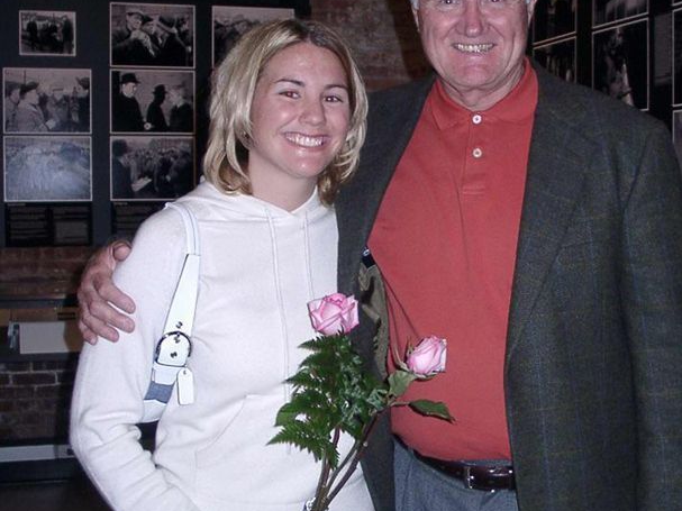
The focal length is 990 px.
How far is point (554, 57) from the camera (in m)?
4.512
